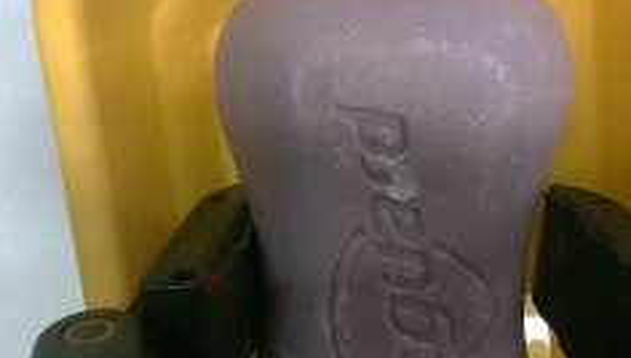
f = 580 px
(1) What's the depth of the point at (89, 92) in this frame in mm? Reply in plain English.
Solution: About 78 mm.
(2) Can you measure the point at (89, 92) to point (372, 207) in mm? Reply in plain English.
Solution: About 40 mm, straight-line.
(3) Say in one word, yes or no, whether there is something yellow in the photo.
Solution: Yes
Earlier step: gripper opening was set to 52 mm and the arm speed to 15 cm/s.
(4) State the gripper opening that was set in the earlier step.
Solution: The gripper opening was set to 52 mm.
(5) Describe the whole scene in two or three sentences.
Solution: A smooth, dull purple object with a curved, narrowing shape sits between two dark gripper jaws. Behind it is a yellow surface that looks like part of a container, with a pale grey area at the left edge.
(6) How far into the scene is point (410, 263), counting from the camera in mm? Reply in plain English.
Solution: I'd estimate 69 mm.
(7) Estimate the camera's range to point (415, 25). I need it in mm. Reply in plain English.
Solution: Maybe 66 mm.
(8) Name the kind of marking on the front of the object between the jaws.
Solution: Engraved lettering with a curved outline
